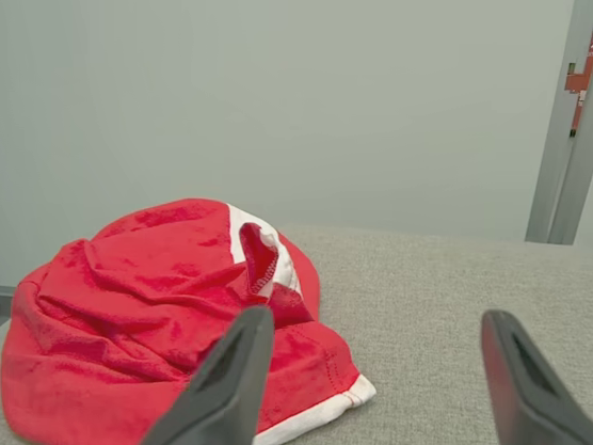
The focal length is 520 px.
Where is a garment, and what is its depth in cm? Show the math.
Pixel: (130, 305)
Edge pixels: (10, 423), (316, 275)
Size in pixels = √((316 − 10)² + (423 − 275)²) = 340 px
Real size ≈ 20.6 cm
Depth = focal length × real size ÷ size in pixels = 520 × 20.6 ÷ 340 = 31.5 cm
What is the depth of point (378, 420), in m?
0.274
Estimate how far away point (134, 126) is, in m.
0.775
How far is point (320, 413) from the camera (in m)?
0.263
